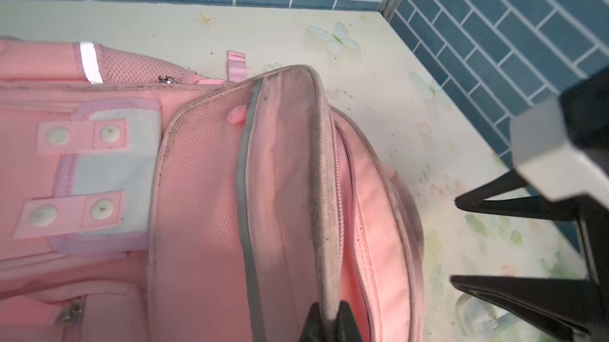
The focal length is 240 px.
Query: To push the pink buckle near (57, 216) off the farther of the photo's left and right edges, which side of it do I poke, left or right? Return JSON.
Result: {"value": "left"}
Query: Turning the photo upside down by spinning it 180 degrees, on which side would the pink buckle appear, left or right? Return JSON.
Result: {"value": "right"}
